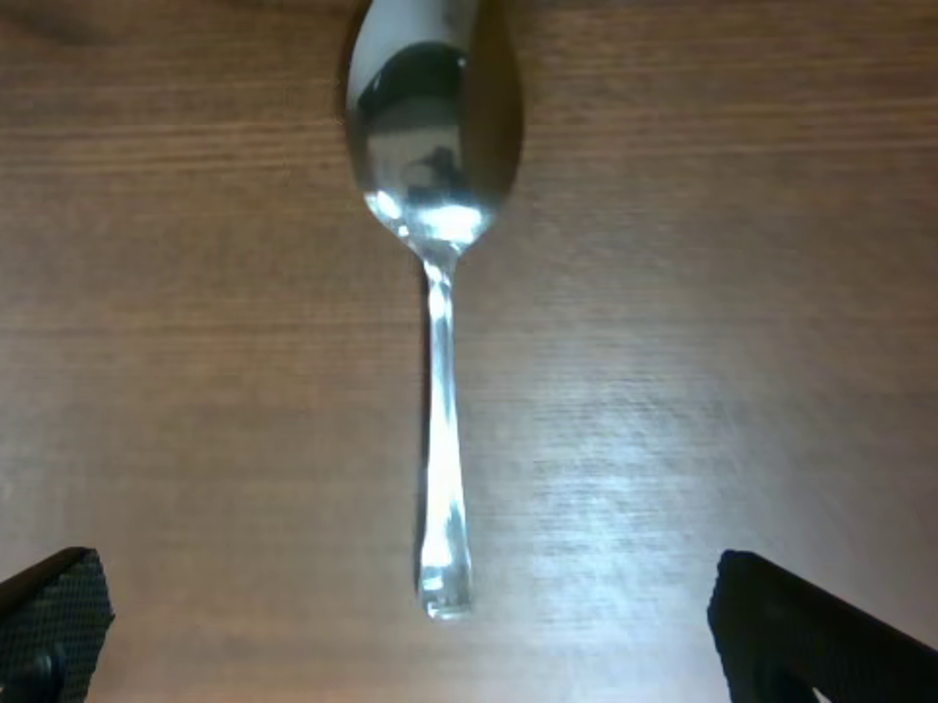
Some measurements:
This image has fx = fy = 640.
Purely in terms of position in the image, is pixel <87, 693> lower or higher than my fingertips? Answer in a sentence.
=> Pixel <87, 693> is lower in the image.
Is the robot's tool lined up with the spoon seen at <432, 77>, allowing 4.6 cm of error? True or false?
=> False.
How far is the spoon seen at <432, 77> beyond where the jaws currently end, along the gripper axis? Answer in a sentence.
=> The forward offset of the spoon seen at <432, 77> from the gripper's fingertips along the tool axis is 8.8 cm.
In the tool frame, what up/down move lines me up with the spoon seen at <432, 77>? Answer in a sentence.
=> In the gripper frame, the vertical correction needed to align with the spoon seen at <432, 77> is 6.8 cm up.
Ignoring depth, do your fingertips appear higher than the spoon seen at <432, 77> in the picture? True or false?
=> False.
